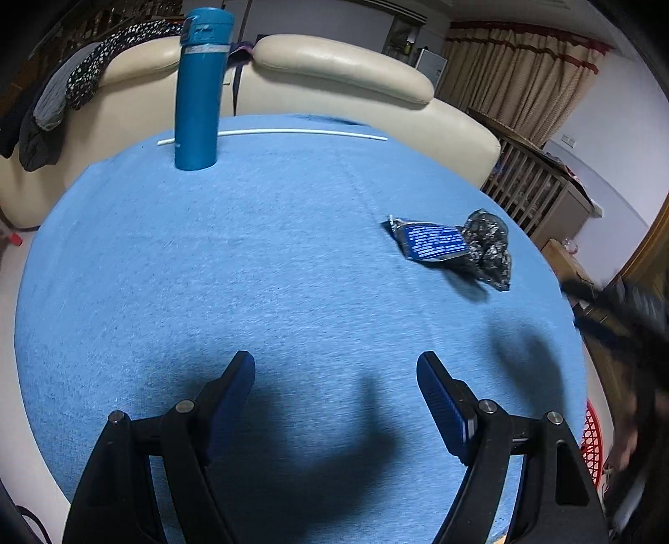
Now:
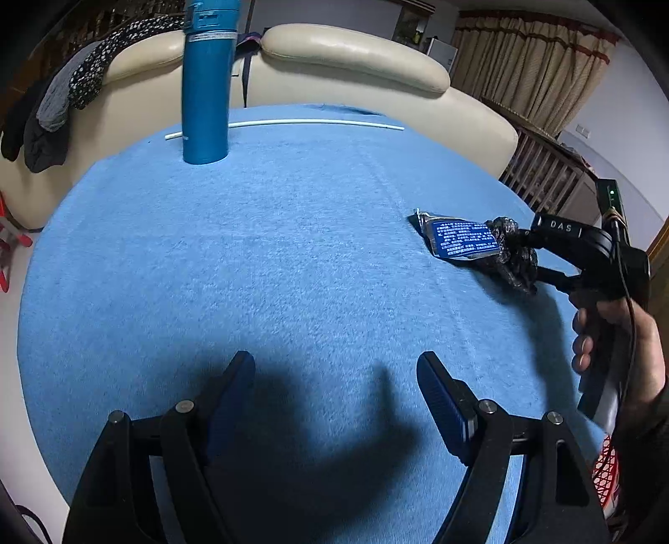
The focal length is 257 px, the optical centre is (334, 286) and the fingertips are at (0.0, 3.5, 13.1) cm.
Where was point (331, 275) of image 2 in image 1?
[306, 274]
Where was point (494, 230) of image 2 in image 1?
[465, 232]
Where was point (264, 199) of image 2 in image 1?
[249, 205]
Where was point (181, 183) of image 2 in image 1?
[171, 188]
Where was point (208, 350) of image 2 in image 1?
[194, 338]
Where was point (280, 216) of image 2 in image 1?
[262, 220]
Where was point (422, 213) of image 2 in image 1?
[395, 219]
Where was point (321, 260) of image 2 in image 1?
[298, 260]
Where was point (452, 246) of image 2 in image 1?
[423, 248]
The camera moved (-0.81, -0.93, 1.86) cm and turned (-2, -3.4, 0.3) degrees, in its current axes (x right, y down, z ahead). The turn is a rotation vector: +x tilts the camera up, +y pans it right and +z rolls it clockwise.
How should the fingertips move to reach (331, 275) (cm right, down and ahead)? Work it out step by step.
Match in image 1: (306, 274)
Lens distortion: small
Corrected for the turn = (306, 274) rotated by (2, 3.4, -0.3) degrees = (321, 265)
Parallax in x = 321 − 331 = -10 px
Pixels from centre = 321 − 334 = -13 px
Depth = (focal length × move right − pixels from centre × move ahead) / parallax = (257 × (-0.81) − (-13) × 1.86) / (-10) = (-208.17 − (-24.18)) / (-10) = -183.99 / (-10) = 18.4 cm
Right of the camera = (x − centre x) × depth / focal length = (331 − 334) × 18.4 / 257 = -0.2 cm
Down from the camera = (y − centre y) × depth / focal length = (275 − 286) × 18.4 / 257 = -0.8 cm
Offset = (right, down, depth) − fingertips = (-0.2, -0.8, 18.4) − (0.0, 3.5, 13.1) = (-0.2, -4.3, 5.3) cm
Is that point where the fingertips would close? no
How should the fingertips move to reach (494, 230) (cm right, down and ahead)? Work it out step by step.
Match in image 1: (465, 232)
Lens distortion: too large to triangulate
Depth by eye ≈ 21.4 cm
Right of the camera ≈ 15.8 cm
Down from the camera ≈ -5.5 cm
Offset = (right, down, depth) − fingertips = (15.8, -5.5, 21.4) − (0.0, 3.5, 13.1) = (15.8, -9.0, 8.3) cm
Is that point where the fingertips would close? no
